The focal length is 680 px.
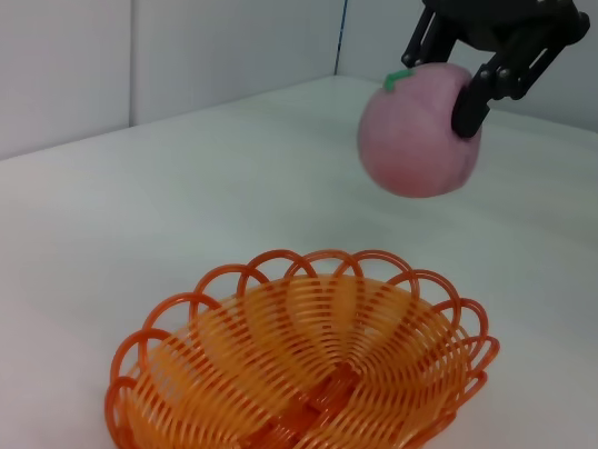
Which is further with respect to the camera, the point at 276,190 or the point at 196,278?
the point at 276,190

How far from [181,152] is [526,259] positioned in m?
0.267

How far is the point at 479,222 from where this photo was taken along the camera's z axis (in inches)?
18.85

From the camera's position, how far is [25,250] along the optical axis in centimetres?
36.6

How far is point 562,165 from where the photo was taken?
62.8 centimetres

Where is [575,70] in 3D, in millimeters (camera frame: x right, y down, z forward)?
(302, -169, 742)

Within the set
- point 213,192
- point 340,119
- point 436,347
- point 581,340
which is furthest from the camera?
point 340,119

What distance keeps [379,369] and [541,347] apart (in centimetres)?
10.8

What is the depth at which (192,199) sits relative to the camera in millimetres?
453

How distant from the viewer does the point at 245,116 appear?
640mm

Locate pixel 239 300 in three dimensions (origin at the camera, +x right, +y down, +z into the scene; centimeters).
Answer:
(-2.5, 3.2, 28.7)

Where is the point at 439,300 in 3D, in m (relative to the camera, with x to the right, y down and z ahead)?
(0.076, 0.041, 0.366)

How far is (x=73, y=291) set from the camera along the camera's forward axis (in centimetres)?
33.6

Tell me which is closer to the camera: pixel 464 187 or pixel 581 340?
pixel 581 340

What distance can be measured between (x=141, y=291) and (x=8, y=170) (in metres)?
0.175

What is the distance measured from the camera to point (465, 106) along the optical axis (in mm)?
315

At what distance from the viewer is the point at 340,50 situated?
0.846 m

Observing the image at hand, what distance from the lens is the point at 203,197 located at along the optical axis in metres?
0.459

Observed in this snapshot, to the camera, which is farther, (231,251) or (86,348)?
(231,251)

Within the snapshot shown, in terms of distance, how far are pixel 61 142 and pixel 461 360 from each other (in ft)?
1.190

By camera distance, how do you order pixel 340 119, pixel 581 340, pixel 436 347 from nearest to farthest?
pixel 436 347, pixel 581 340, pixel 340 119

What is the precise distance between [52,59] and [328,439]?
350 millimetres

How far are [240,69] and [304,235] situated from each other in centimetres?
30.1
